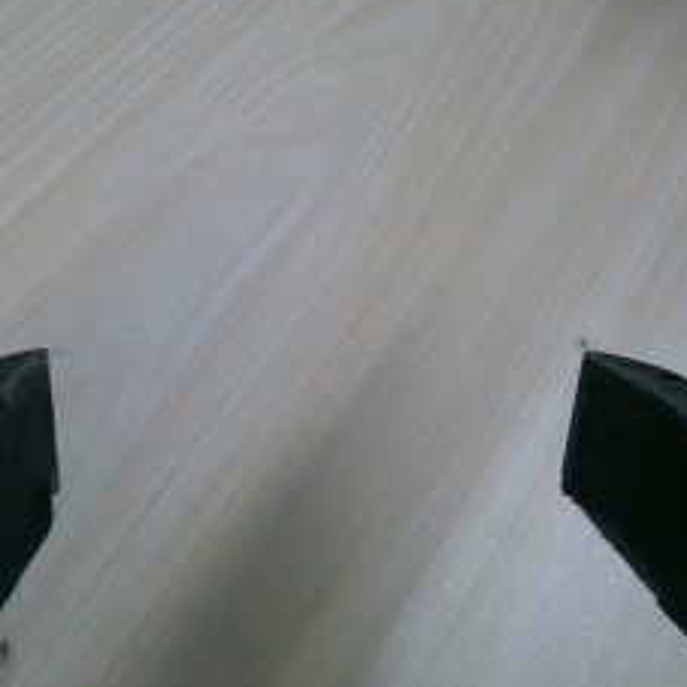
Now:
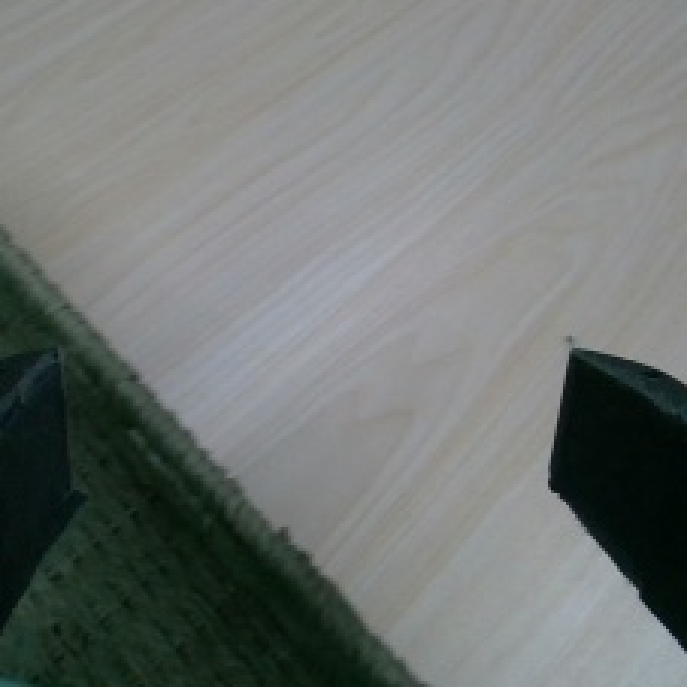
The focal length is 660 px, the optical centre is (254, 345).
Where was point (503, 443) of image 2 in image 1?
[173, 527]
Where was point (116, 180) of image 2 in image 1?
out of view
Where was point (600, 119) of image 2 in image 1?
out of view
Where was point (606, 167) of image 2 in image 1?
[355, 31]
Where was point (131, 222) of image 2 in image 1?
out of view
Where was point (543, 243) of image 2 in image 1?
[252, 164]
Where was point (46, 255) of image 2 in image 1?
out of view
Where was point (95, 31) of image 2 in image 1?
out of view
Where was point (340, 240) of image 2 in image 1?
out of view
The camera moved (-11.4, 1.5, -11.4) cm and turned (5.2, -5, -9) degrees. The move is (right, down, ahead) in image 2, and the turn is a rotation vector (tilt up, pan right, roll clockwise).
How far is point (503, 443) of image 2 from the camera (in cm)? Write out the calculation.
Match in image 1: (173, 527)
Lens distortion: small
With the camera's turn undone = (173, 527) rotated by (-5.2, 5, 9) degrees = (197, 580)
Parallax in x = 197 − 503 = -306 px
Pixels from centre = 197 − 254 = -57 px
Depth = (focal length × move right − pixels from centre × move ahead) / parallax = (660 × (-11.4) − (-57) × (-11.4)) / (-306) = (-7524 − 649.8) / (-306) = -8173.8 / (-306) = 26.7 cm
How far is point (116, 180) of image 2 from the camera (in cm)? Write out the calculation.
Match in image 1: out of view, so can't triangulate
Depth by eye ≈ 32.4 cm
